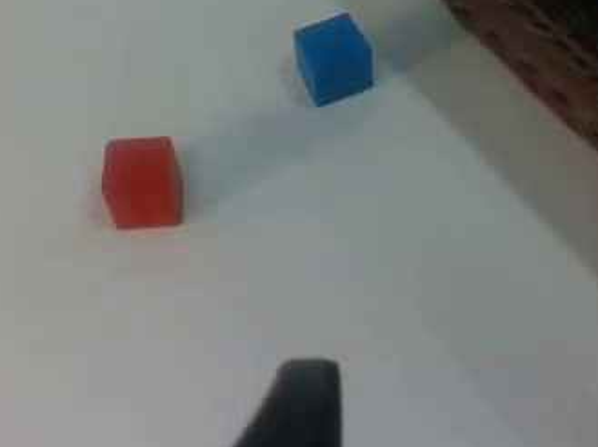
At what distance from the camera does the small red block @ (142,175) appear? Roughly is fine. 19in
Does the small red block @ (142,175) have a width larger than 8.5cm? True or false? false
